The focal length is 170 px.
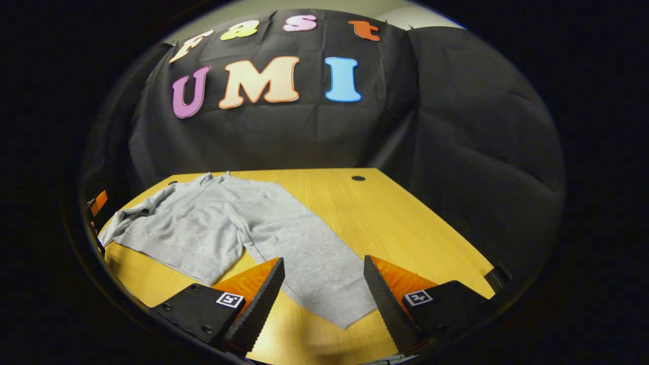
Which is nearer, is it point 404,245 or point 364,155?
point 404,245

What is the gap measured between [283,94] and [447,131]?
2.493 feet

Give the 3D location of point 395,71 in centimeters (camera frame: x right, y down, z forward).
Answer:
(36.7, -68.5, 57.8)

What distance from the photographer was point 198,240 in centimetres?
23.4

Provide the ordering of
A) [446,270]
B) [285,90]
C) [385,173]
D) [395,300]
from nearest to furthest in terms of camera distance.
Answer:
[395,300], [446,270], [285,90], [385,173]

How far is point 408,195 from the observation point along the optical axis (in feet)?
1.561

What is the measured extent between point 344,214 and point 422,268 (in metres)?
0.224

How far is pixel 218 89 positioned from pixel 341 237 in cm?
86.0

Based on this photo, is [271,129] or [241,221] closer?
[241,221]

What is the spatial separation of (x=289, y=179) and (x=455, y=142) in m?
0.728

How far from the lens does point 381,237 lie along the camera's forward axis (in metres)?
0.295

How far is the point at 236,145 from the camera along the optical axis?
2.138ft

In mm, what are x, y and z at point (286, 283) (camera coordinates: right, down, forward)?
(-54, 155, 187)

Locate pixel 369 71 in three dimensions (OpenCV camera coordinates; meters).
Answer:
(0.216, -0.639, 0.578)

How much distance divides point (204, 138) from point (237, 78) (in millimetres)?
367

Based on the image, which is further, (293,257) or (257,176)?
(257,176)

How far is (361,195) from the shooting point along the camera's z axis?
0.475 m

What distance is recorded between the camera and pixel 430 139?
2.141 ft

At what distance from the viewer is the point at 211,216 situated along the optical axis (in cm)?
32.0

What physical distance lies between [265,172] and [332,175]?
0.958ft

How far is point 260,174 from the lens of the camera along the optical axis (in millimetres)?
643

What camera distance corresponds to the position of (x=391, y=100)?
651 millimetres

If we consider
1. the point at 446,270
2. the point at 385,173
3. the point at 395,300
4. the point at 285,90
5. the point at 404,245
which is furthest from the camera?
the point at 385,173
